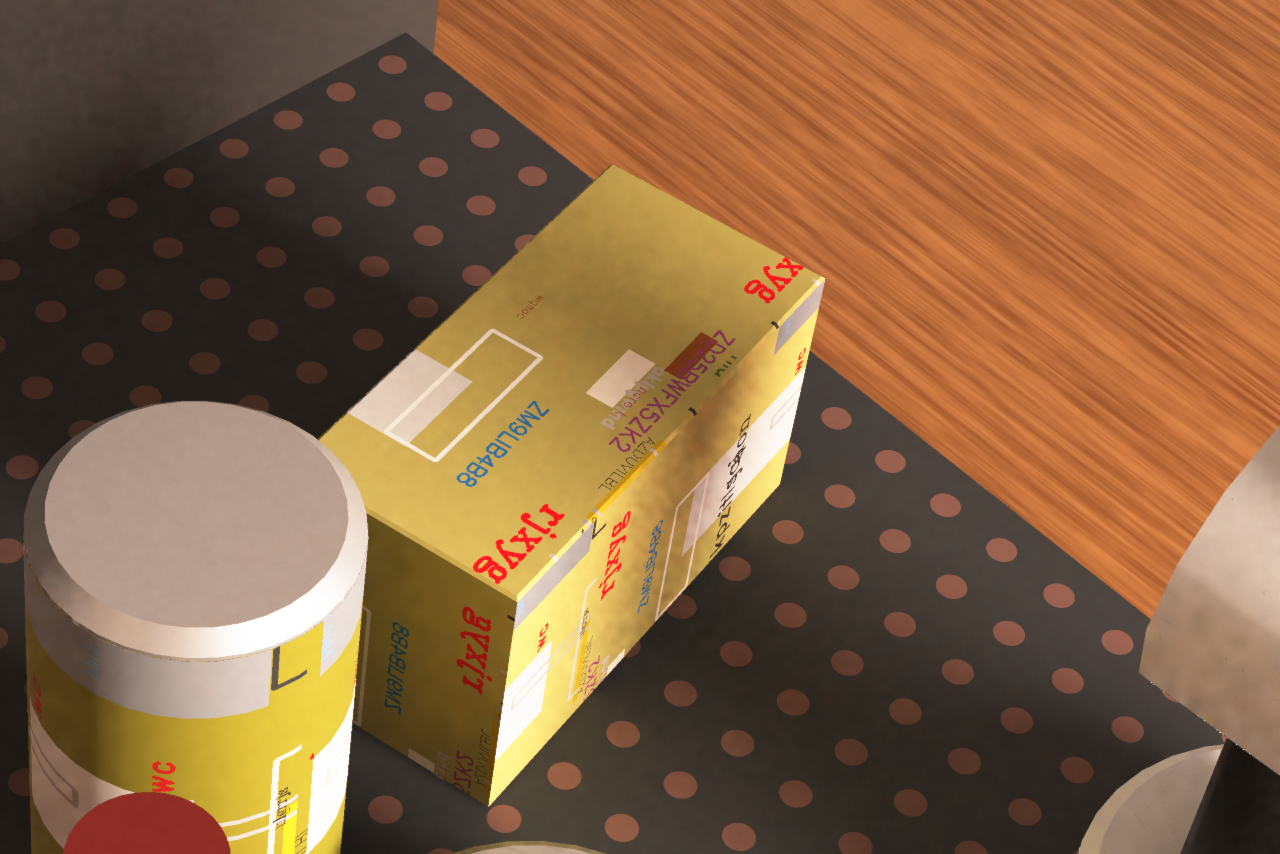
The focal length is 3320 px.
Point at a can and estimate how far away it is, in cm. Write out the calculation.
Position in the image: (194, 624)
Edge pixels: (26, 627), (359, 627)
Apparent span = 359 - 26 = 333 px
Physical span ≈ 6.4 cm
Depth = focal length × physical span / apparent span = 3320 × 6.4 / 333 = 63.8 cm
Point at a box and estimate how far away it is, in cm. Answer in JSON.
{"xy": [564, 469], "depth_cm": 72.3}
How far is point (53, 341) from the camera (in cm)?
83.3
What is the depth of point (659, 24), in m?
2.069
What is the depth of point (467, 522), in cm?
71.0
